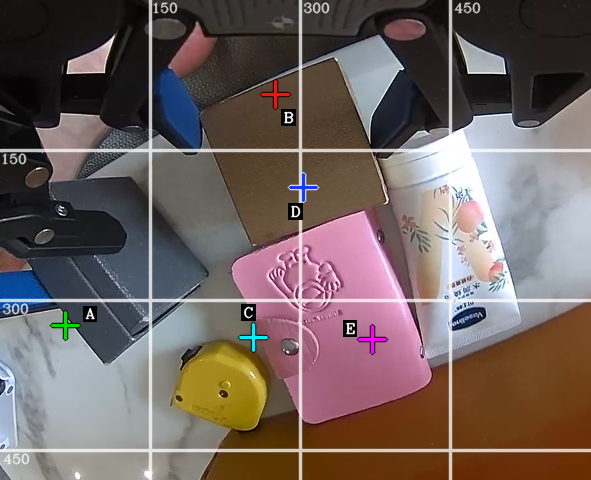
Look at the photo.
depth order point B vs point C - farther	point C
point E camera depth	17.2 cm
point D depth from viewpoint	13.7 cm
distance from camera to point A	22.1 cm
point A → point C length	12.0 cm
